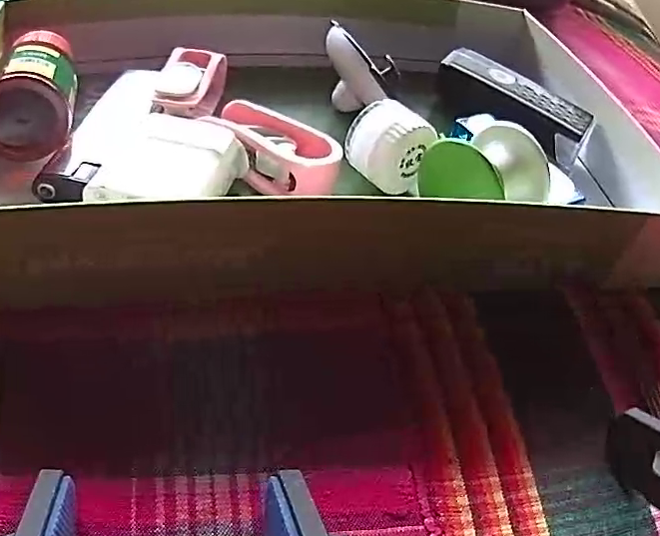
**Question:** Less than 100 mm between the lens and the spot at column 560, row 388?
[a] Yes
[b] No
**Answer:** b

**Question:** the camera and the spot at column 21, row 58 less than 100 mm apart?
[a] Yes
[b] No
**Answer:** b

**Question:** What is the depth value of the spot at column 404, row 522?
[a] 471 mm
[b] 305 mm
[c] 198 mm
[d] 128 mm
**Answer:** d

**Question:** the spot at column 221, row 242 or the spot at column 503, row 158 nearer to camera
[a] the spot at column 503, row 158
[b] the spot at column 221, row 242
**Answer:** b

